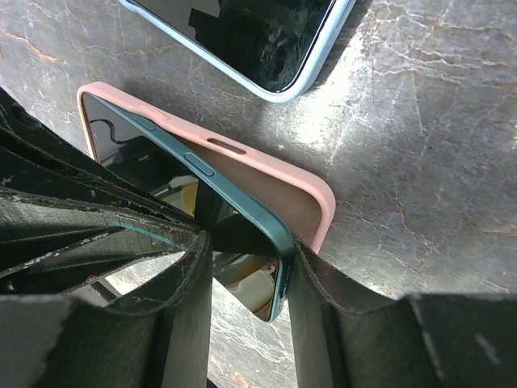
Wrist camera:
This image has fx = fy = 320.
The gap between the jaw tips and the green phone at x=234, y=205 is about 3.0 cm.
